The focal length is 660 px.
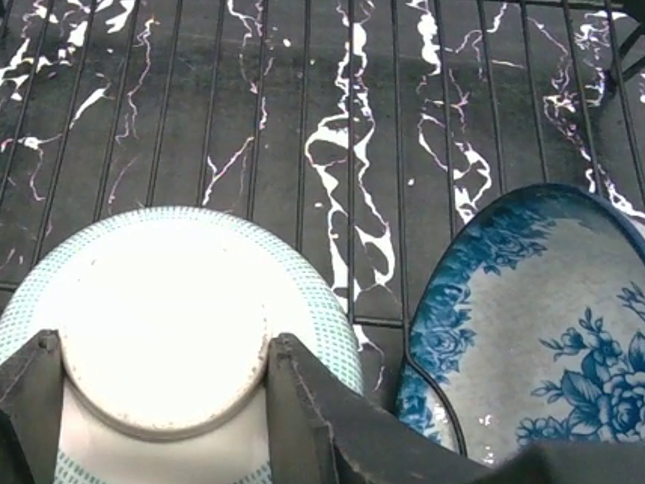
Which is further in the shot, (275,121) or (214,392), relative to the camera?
(275,121)

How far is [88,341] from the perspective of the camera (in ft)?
0.449

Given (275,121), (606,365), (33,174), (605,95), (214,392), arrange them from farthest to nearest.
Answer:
(605,95) > (275,121) > (33,174) > (606,365) > (214,392)

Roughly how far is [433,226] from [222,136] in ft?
0.300

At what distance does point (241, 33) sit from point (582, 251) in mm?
183

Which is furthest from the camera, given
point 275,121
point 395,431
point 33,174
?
point 275,121

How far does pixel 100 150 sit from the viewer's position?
0.258m

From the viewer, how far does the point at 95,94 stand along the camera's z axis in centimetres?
27.0

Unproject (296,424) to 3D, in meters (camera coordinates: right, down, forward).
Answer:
(-0.004, 0.027, 0.098)

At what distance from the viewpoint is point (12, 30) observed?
27.9 centimetres

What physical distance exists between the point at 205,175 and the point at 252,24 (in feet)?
0.275

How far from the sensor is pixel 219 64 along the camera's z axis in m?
0.287

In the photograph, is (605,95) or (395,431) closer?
(395,431)

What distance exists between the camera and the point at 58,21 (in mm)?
285

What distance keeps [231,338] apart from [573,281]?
0.099 m

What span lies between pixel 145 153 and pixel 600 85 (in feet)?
0.650

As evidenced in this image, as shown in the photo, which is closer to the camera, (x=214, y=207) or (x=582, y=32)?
(x=214, y=207)

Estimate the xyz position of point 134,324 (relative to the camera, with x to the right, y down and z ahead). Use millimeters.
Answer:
(-42, 18, 140)

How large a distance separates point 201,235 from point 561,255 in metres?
0.095

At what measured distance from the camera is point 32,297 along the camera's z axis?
0.159m

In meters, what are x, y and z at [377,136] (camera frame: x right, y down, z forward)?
(0.021, -0.043, 0.281)

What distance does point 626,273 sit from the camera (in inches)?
6.90

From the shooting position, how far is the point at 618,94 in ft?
1.014
